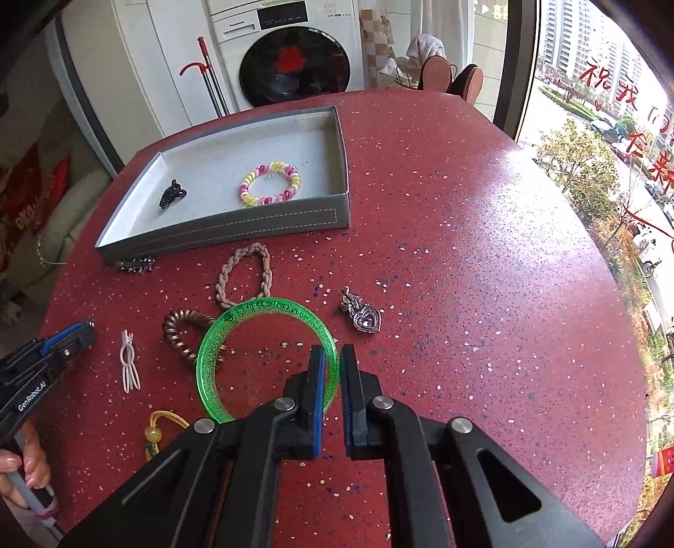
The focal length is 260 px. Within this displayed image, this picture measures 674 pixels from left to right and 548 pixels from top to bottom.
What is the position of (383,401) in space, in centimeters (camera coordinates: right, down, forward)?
(1.7, 3.5, 7.3)

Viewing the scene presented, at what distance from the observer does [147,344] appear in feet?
0.582

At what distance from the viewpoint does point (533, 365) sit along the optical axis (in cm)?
13.6

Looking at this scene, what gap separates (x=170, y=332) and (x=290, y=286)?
0.313ft

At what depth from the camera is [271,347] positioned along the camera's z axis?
0.167m

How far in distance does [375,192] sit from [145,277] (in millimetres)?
244

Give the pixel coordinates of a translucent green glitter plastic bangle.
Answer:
(270,307)

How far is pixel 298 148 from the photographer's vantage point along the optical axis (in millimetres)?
289

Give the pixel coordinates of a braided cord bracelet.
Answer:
[244, 274]

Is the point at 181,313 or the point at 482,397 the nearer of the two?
the point at 482,397

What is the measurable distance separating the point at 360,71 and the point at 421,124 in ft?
3.084

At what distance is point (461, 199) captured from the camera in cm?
22.1

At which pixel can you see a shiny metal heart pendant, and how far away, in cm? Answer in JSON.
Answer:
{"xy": [365, 316], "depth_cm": 16.7}

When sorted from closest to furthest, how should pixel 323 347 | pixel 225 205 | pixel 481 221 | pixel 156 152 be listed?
pixel 323 347 < pixel 481 221 < pixel 225 205 < pixel 156 152

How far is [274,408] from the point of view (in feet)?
0.236

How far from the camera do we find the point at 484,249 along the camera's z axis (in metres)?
0.189

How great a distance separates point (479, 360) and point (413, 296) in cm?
6.5

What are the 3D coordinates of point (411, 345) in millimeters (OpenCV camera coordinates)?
(52, 37, 158)

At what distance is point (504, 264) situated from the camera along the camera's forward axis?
0.179 meters

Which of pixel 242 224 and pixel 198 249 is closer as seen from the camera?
pixel 242 224
